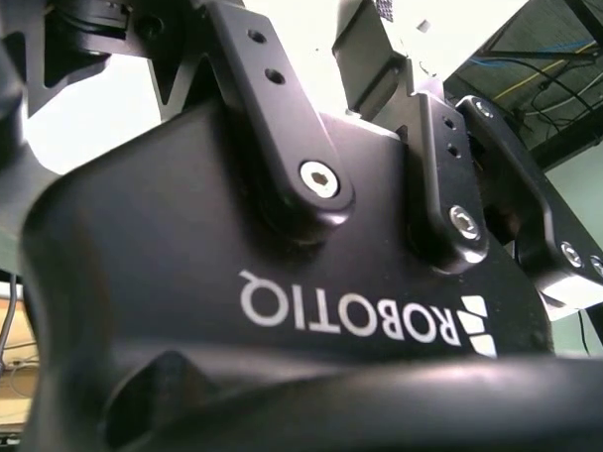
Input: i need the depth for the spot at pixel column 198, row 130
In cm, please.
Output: The spot at pixel column 198, row 130 sits about 7.9 cm away.
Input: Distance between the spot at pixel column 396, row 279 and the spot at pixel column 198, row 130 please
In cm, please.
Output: Roughly 5.0 cm in a straight line.
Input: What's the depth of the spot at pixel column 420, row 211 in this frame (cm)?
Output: Maybe 9.0 cm.
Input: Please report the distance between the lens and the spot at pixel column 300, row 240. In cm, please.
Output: It's about 7.3 cm away.
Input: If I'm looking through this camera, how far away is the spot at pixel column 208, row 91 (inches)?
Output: Looks like 3.9 in.
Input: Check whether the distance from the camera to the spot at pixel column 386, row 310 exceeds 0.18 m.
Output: No.
